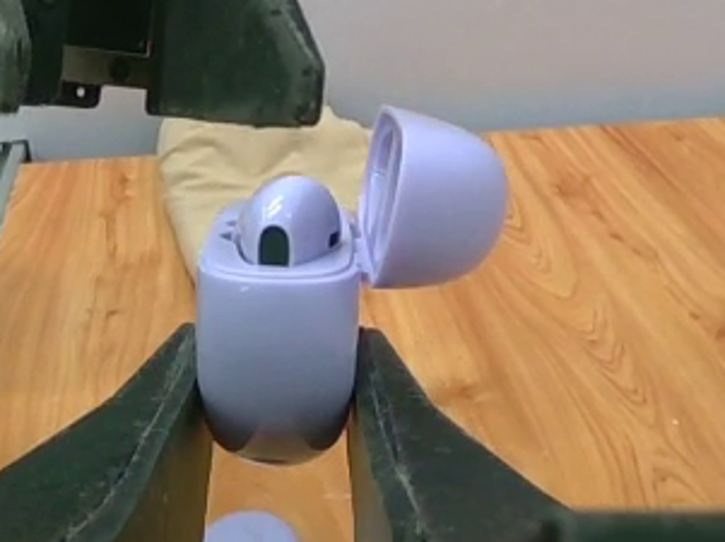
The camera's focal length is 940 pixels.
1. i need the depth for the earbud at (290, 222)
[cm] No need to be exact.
It's 12 centimeters away.
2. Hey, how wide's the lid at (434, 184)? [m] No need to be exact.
Something like 0.02 meters.
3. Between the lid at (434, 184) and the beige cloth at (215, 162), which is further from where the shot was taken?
The beige cloth, I'd say.
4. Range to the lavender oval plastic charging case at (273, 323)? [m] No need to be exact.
0.11 meters.
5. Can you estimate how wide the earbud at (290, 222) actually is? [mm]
Just about 13 millimeters.
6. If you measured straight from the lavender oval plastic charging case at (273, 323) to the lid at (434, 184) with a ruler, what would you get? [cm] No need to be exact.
3 centimeters
